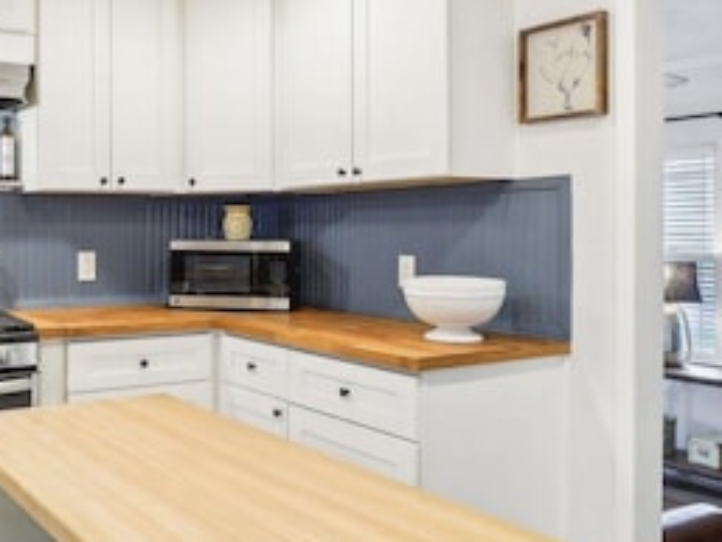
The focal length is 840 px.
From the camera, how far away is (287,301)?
361 cm

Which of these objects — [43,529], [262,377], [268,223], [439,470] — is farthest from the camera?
[268,223]

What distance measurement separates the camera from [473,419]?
2.71 meters

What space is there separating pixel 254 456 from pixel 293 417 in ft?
5.02

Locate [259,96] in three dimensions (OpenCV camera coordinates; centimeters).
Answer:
(-43, -73, 348)

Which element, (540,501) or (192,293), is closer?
(540,501)

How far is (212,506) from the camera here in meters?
1.20

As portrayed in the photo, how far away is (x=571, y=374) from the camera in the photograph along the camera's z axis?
291 centimetres

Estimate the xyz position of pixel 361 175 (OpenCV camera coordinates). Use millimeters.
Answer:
(-18, -353, 3147)

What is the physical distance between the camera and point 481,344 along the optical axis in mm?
2822

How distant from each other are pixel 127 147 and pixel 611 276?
6.15 feet

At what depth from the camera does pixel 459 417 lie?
8.77ft

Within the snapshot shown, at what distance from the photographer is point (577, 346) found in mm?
2882

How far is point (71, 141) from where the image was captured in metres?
3.22

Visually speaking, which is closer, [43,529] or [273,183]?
[43,529]

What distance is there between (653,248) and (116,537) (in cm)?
208

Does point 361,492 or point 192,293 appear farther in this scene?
point 192,293

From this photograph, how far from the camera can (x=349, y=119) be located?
3162 millimetres

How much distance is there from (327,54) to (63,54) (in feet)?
3.43

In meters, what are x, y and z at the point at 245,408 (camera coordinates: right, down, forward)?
(-0.45, 0.52, 3.19)

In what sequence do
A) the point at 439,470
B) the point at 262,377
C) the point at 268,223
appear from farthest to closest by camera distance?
the point at 268,223
the point at 262,377
the point at 439,470

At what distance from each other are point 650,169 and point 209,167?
1.69 meters

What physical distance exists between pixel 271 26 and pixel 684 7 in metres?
2.39
